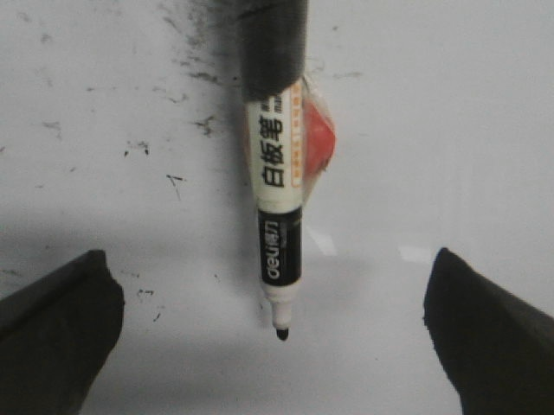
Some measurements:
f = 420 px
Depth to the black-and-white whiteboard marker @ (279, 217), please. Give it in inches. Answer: Approximately 5in
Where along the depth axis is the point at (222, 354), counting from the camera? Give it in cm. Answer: Approximately 19cm
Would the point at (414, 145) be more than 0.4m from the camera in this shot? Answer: No
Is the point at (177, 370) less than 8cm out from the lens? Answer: No
